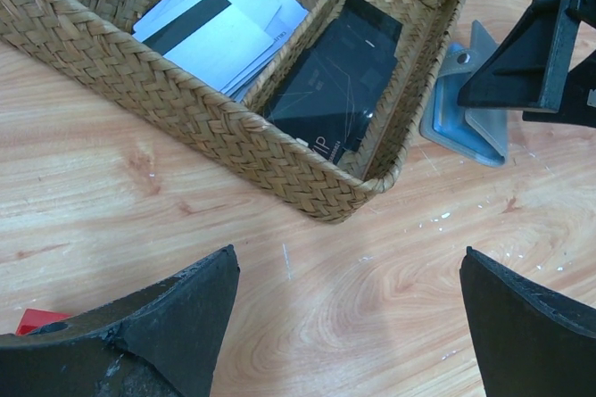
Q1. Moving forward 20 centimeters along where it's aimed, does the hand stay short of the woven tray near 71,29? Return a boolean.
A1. false

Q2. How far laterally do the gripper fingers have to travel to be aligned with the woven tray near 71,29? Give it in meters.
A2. 0.13 to the left

